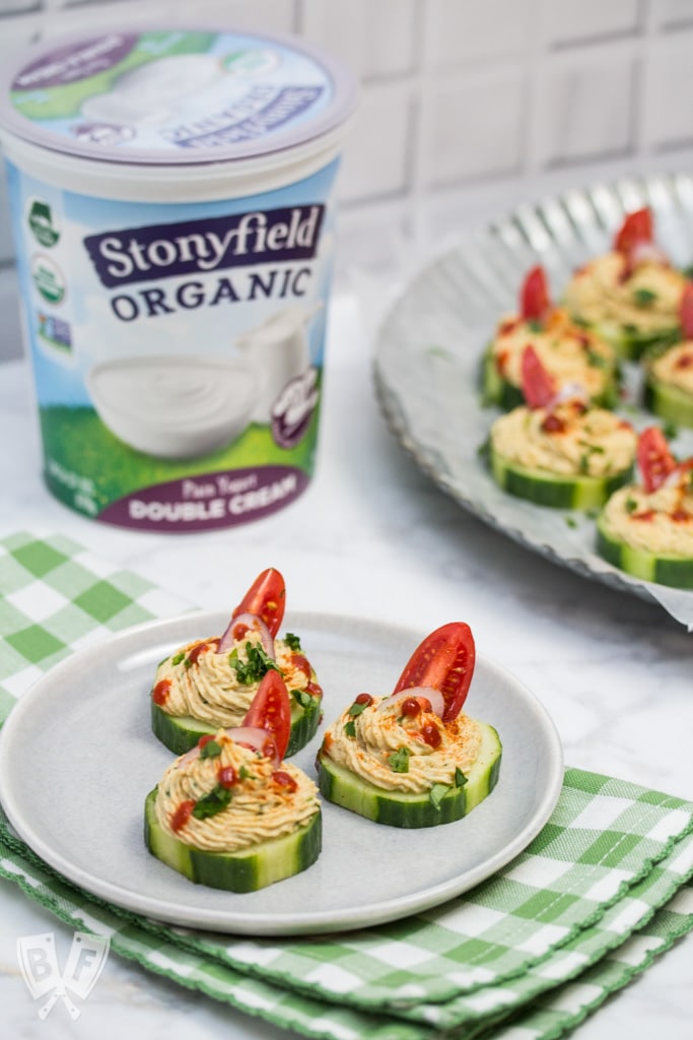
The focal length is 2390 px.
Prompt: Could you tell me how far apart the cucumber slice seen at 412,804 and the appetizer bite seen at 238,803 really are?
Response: The distance is about 2.2 in.

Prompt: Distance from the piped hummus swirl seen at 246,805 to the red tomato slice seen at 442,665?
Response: ~3.1 in

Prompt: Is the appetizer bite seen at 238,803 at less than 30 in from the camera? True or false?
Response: True

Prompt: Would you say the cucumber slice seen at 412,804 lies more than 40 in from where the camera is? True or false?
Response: False

